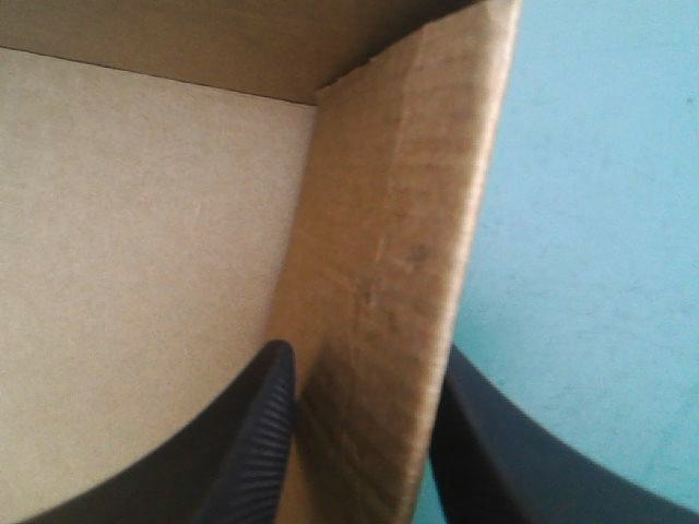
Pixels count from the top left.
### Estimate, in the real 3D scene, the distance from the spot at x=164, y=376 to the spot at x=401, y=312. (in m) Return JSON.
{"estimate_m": 0.129}

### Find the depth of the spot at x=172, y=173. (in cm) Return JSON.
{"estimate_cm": 19.1}

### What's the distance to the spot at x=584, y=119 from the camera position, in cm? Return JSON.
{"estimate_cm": 18.5}

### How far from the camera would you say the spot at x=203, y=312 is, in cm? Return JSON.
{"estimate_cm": 19.0}

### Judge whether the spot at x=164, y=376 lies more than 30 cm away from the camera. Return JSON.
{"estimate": false}

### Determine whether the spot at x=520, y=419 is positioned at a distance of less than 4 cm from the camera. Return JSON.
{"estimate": false}

